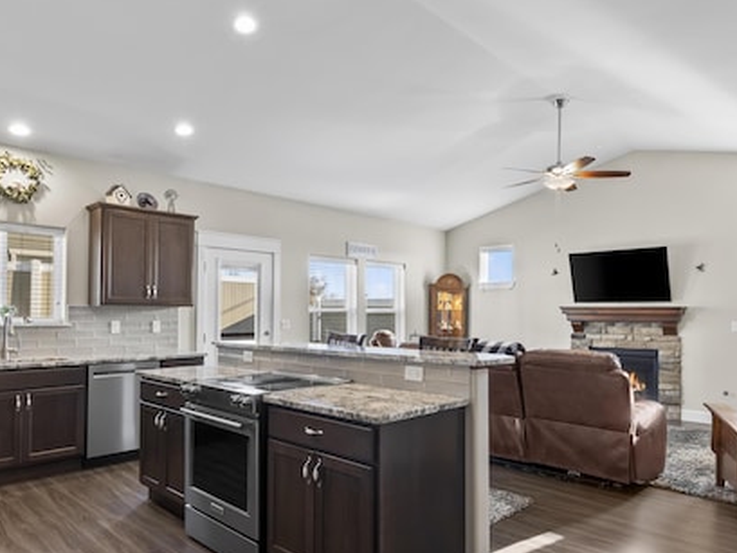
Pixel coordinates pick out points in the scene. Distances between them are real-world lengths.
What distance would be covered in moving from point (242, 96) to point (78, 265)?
2.23 meters

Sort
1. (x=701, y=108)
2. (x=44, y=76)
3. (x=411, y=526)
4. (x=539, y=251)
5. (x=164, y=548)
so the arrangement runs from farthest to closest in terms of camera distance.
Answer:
(x=539, y=251)
(x=701, y=108)
(x=44, y=76)
(x=164, y=548)
(x=411, y=526)

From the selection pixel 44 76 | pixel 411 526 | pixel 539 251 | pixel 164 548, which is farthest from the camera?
pixel 539 251

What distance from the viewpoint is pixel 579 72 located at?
4791mm

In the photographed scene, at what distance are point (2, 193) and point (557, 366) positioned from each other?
4785 mm

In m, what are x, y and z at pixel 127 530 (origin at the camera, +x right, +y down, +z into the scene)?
(-1.47, 1.55, 3.26)

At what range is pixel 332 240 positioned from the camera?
7626mm

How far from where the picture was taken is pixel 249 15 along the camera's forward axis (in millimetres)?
3691

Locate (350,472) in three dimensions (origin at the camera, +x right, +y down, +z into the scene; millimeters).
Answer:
(-75, 823, 2254)

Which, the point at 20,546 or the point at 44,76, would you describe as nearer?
the point at 20,546

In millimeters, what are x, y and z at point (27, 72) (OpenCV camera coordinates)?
(-2349, -1392, 3920)

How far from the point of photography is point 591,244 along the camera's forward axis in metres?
7.70

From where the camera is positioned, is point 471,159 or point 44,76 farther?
point 471,159

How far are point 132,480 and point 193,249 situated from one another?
2.48 m

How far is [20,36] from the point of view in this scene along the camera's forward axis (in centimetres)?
357

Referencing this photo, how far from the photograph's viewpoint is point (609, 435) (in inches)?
157

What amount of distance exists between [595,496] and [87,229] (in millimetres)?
4931

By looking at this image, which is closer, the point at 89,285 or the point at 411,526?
the point at 411,526

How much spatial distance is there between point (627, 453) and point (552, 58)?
3087mm

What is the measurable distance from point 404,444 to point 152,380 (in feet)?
7.01

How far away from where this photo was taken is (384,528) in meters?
2.15

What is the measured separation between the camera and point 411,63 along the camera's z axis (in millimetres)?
4549

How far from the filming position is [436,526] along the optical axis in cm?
240
